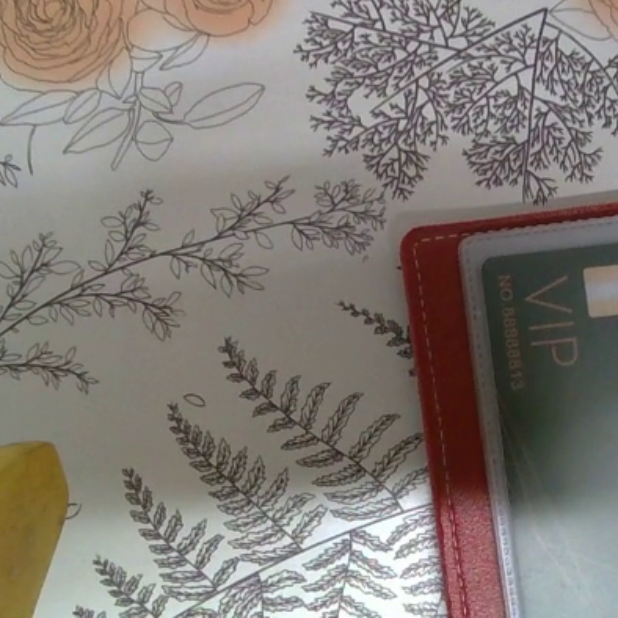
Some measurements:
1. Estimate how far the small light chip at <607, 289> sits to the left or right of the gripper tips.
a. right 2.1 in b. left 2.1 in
a
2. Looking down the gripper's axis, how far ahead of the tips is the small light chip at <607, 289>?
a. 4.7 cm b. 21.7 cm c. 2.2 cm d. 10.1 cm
a
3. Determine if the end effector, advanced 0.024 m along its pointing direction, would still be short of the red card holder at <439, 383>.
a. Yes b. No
a
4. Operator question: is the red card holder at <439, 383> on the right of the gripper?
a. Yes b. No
a
